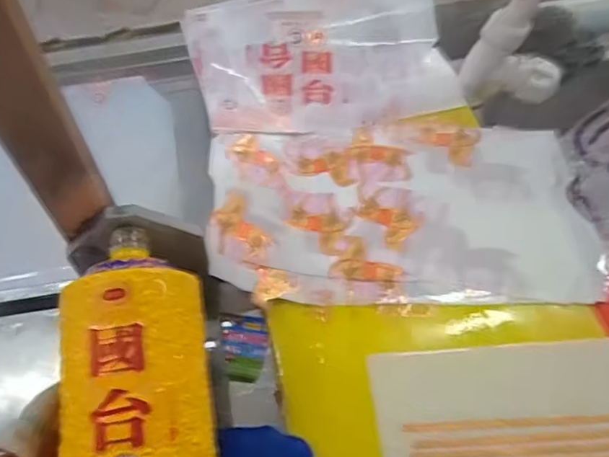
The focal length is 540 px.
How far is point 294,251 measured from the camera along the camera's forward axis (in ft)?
1.539

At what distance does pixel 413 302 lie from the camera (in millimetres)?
451

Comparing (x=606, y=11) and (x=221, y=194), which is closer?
(x=221, y=194)

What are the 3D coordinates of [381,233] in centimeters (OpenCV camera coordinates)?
(6.4, 0.3, 48.3)

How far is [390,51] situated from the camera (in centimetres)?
58.0

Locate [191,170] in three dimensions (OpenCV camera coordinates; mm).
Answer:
(-111, -57, 512)

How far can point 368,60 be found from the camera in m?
0.575

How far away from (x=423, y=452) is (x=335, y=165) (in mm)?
255

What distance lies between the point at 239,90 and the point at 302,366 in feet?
0.907

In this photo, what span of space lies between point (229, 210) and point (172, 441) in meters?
0.217

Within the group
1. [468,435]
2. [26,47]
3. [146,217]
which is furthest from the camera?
[468,435]

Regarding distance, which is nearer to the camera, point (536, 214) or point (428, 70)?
point (536, 214)

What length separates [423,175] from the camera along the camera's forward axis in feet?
1.672

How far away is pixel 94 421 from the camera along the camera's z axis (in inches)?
10.93

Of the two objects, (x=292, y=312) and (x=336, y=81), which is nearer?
(x=292, y=312)

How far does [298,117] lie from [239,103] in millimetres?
61

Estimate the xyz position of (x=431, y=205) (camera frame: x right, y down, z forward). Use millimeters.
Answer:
(109, -21, 494)

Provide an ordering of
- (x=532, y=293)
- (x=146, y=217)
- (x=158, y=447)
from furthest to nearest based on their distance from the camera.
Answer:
(x=532, y=293) → (x=146, y=217) → (x=158, y=447)

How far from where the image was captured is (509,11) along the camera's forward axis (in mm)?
488

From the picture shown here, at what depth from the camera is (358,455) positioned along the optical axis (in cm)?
39.3

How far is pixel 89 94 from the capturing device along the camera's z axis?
544 mm

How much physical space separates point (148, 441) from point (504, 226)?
13.30 inches

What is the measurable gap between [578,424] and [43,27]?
25.05 inches
